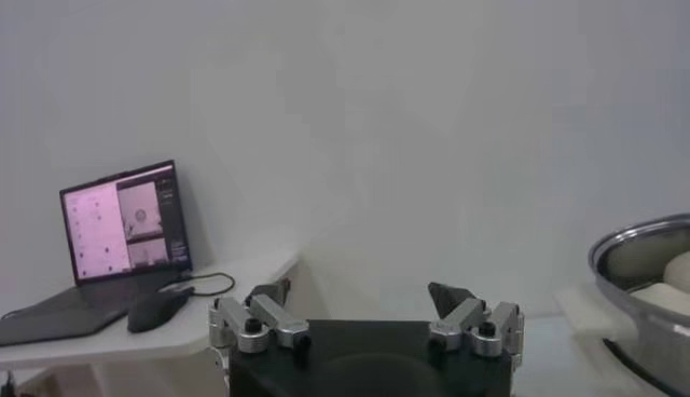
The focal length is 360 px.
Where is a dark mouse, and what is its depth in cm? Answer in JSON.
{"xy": [156, 307], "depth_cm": 53.9}
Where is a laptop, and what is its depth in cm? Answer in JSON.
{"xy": [123, 208], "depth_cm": 84.1}
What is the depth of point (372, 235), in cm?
73.3
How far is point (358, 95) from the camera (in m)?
0.703
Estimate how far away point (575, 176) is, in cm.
62.6
